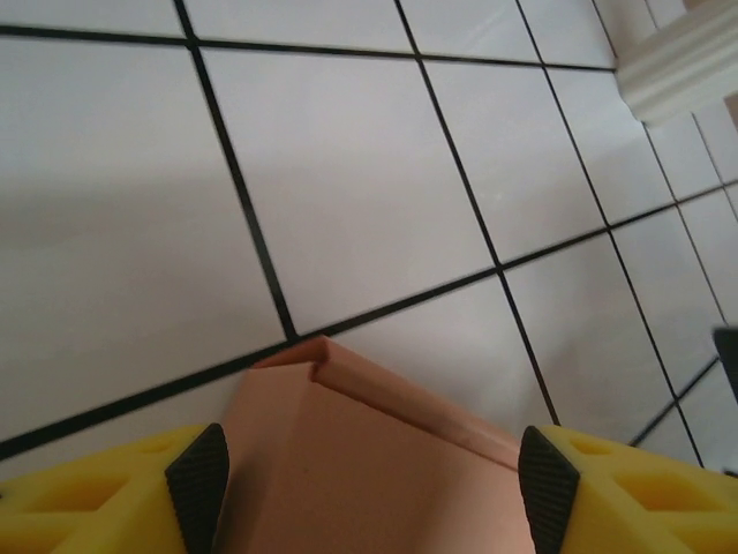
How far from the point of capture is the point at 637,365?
233mm

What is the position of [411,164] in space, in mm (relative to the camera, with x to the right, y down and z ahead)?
(18, -46, 181)

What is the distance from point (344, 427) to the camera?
0.090m

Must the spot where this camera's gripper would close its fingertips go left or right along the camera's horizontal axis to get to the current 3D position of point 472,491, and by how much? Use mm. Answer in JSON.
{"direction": "right", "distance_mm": 23}

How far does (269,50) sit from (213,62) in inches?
0.88

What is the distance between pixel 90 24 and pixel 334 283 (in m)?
0.102

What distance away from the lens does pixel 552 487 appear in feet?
0.258

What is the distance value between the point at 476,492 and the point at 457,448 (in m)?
0.012

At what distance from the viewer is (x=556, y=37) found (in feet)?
0.904

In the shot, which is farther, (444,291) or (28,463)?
(444,291)

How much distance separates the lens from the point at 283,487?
0.082 meters

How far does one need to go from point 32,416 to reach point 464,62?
0.215 meters

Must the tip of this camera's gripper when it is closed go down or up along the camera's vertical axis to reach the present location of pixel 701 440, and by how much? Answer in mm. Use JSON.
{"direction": "down", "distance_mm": 54}

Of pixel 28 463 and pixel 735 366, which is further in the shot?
pixel 735 366

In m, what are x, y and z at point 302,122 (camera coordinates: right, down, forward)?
(-0.022, -0.054, 0.158)

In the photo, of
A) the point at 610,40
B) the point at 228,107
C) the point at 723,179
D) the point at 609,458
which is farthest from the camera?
the point at 723,179

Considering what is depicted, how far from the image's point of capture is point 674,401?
0.243m

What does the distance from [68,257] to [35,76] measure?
4.9 centimetres

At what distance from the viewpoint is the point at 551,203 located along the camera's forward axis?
0.745ft

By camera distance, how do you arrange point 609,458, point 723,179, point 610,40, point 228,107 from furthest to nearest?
point 723,179
point 610,40
point 228,107
point 609,458

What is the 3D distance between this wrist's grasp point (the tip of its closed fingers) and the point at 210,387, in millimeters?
51

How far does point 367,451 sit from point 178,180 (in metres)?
0.091

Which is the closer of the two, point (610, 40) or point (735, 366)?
point (735, 366)

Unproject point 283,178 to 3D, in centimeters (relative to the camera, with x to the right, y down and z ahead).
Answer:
(-2.7, -3.3, 14.8)

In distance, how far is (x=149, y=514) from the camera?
2.54 inches

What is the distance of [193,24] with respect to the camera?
145 mm

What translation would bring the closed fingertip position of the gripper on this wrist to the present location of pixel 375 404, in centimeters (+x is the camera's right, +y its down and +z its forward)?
(0.0, -0.8, 0.2)
